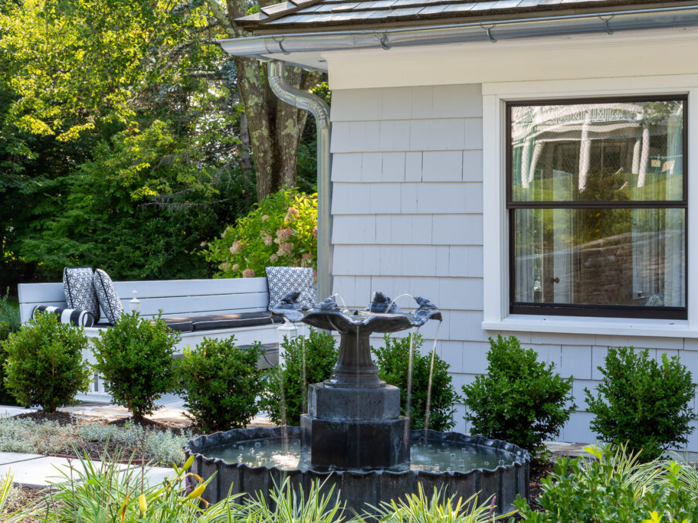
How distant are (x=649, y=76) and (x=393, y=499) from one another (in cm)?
343

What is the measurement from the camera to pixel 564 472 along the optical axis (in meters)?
2.32

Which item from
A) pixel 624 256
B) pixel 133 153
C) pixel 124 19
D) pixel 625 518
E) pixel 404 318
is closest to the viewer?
pixel 625 518

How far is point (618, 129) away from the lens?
555 centimetres

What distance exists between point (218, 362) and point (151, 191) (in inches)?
544

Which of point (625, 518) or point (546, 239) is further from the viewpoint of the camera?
point (546, 239)

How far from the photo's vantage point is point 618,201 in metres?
5.56

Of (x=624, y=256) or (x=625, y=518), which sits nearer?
(x=625, y=518)

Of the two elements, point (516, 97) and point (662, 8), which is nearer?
point (662, 8)

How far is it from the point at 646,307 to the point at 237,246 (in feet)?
26.4

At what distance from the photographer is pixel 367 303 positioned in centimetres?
599

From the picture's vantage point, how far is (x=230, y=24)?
14056 mm

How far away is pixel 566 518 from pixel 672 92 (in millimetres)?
3905

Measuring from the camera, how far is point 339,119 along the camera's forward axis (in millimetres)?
6012

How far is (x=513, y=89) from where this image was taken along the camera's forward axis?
5617 millimetres

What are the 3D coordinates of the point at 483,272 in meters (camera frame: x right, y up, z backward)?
(0.93, -0.08, -5.69)

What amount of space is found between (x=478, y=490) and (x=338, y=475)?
596mm

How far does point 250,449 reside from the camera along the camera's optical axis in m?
4.33

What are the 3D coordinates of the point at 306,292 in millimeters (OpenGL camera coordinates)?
(-568, -423, -11092)

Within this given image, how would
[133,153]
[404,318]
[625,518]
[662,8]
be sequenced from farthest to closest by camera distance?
[133,153], [662,8], [404,318], [625,518]

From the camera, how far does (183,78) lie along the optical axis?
17.2m

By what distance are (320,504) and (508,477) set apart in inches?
35.5

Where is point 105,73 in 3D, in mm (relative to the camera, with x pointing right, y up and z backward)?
(-5128, 3950, -17311)
